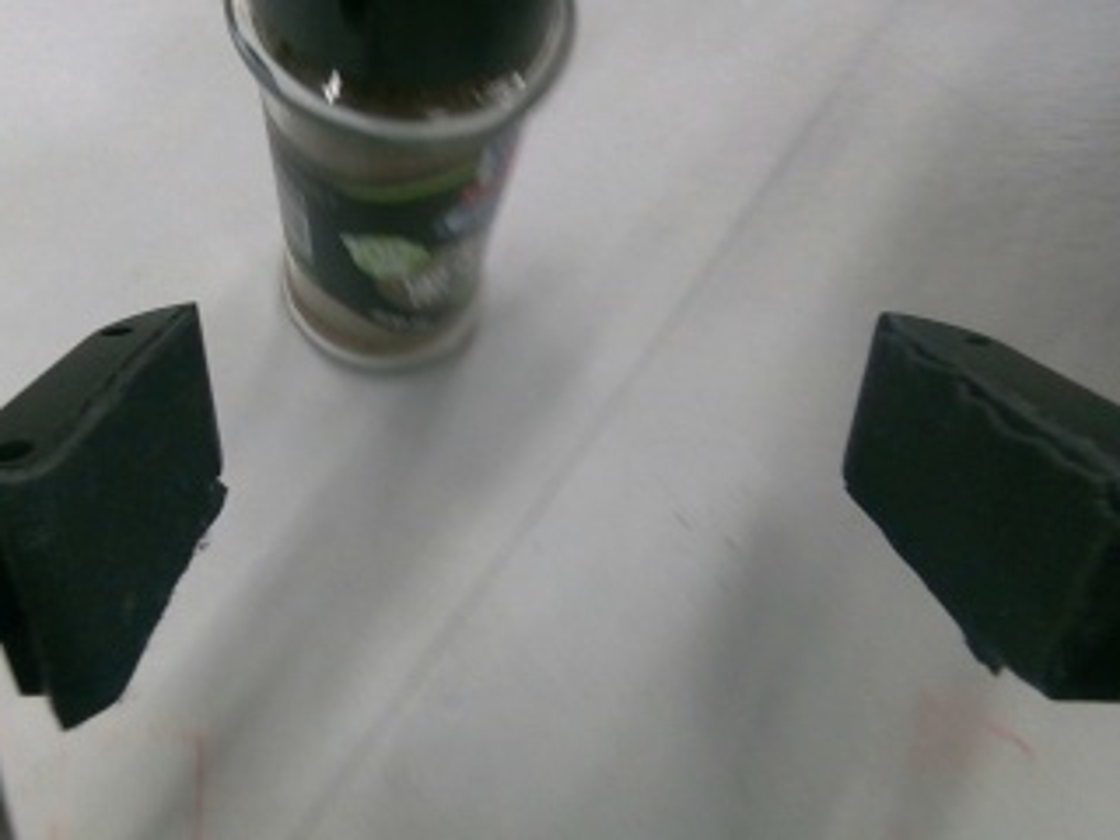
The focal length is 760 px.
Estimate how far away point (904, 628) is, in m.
0.16
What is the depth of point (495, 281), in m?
0.17
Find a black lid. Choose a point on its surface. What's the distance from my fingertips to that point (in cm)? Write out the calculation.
Where the fingertips would meet: pixel (520, 387), depth ≈ 10.8 cm
Black lid: pixel (421, 43), depth ≈ 7.9 cm
Forward = object depth - fingertip depth = 7.9 - 10.8 = -2.9 cm
Right of the fingertips ≈ -1.2 cm
Down from the fingertips ≈ -3.5 cm
Distance = √(forward² + right² + down²) = √((-2.9)² + (-1.2)² + (-3.5)²) = 4.7 cm
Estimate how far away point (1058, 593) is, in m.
0.07
